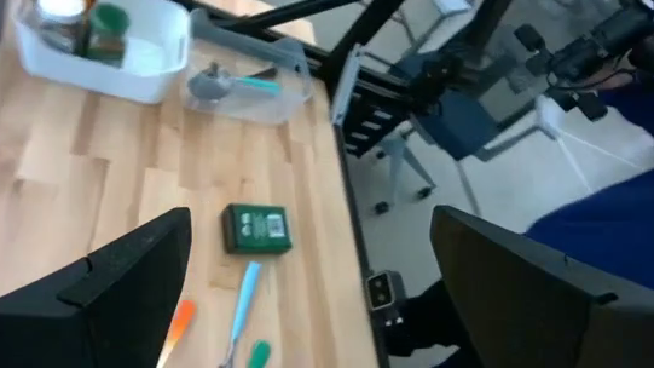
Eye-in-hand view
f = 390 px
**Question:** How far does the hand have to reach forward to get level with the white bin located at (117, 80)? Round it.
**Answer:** approx. 39 cm

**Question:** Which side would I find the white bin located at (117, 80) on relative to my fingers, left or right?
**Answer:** left

